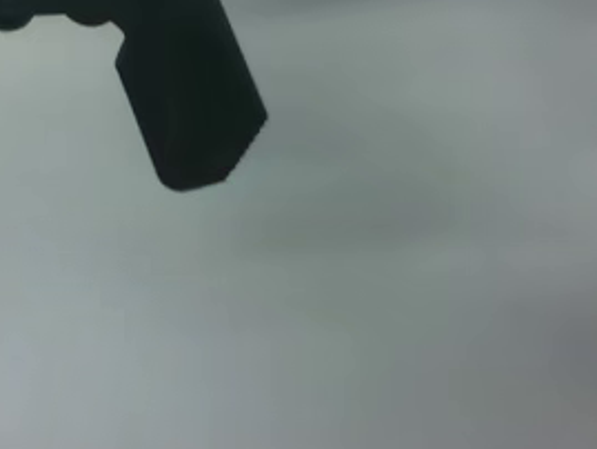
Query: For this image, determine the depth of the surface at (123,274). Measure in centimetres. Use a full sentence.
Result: Measured from the camera, the surface at (123,274) is 25.3 cm away.
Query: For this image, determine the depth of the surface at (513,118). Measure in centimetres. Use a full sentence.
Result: Measured from the camera, the surface at (513,118) is 27.8 cm away.
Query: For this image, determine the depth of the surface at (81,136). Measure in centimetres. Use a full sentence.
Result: Measured from the camera, the surface at (81,136) is 27.5 cm away.
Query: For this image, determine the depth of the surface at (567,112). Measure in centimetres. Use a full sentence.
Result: Measured from the camera, the surface at (567,112) is 27.9 cm away.
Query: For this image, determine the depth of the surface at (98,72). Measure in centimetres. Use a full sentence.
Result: Measured from the camera, the surface at (98,72) is 28.6 cm away.
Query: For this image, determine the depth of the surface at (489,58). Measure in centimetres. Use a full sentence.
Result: Measured from the camera, the surface at (489,58) is 28.9 cm away.
